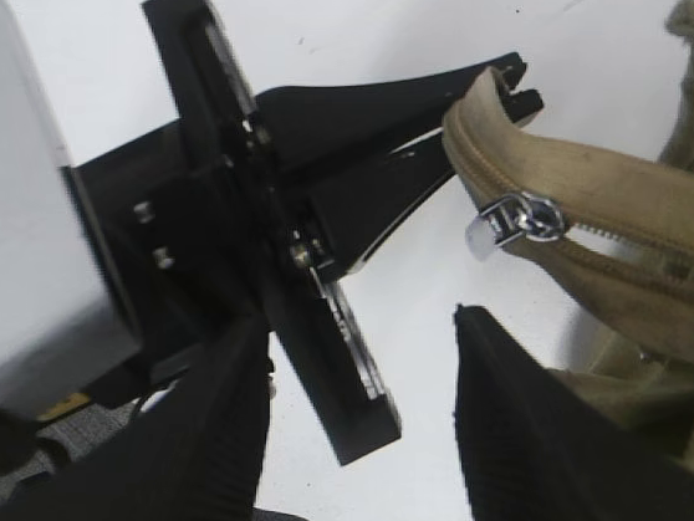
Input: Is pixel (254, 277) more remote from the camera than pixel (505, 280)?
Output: no
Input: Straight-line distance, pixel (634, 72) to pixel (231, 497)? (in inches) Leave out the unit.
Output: 10.3
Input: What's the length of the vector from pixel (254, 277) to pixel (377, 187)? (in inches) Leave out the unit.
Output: 1.4
